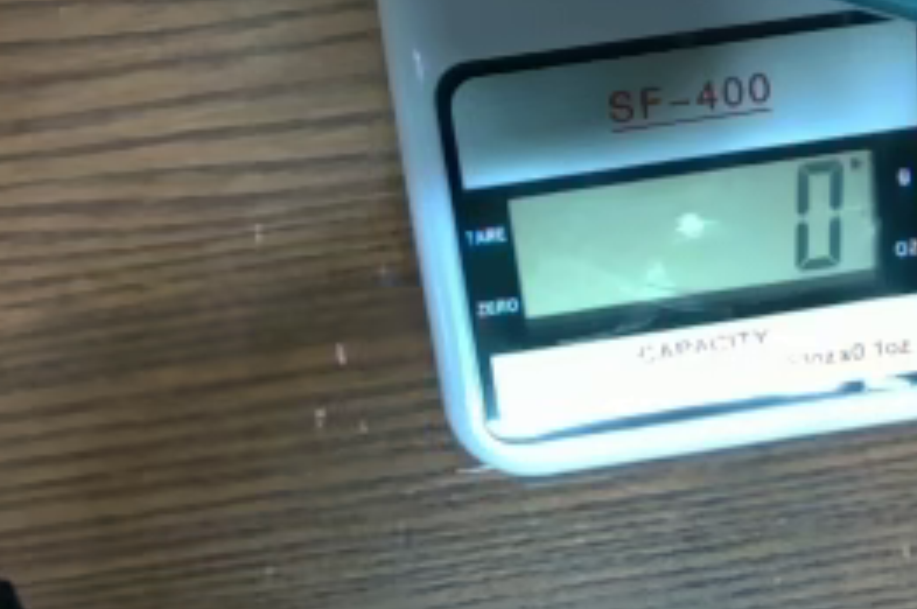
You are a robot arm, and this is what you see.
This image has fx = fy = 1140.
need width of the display 1.7 cm
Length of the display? 5.2 cm
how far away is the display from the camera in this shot 16.3 cm
